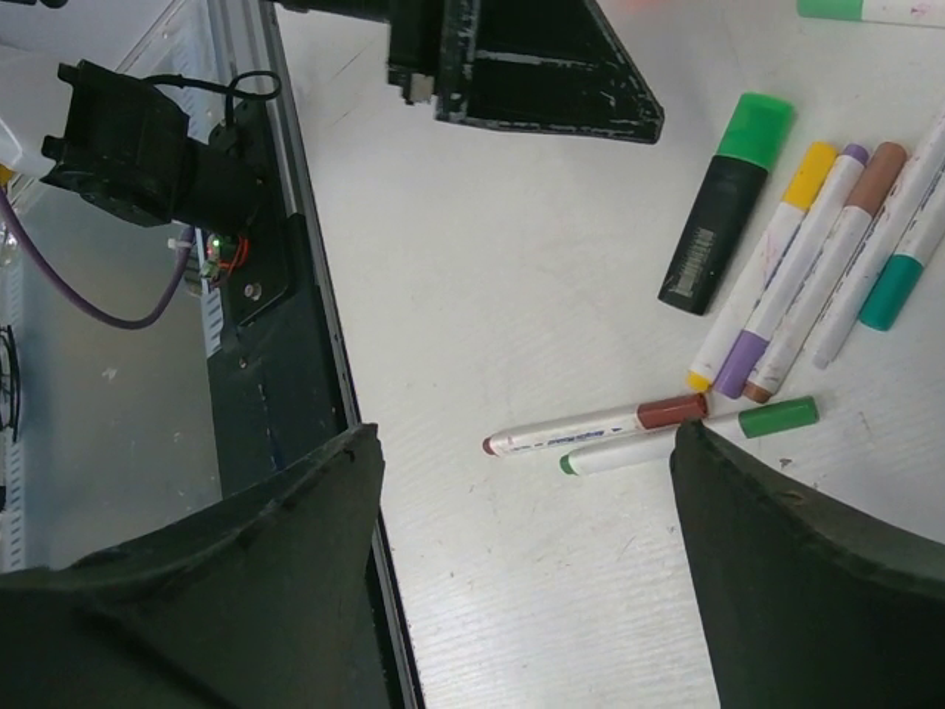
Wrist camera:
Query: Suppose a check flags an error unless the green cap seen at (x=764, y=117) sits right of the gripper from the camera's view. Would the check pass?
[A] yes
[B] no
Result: [A]
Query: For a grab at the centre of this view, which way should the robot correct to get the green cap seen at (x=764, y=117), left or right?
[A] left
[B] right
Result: [B]
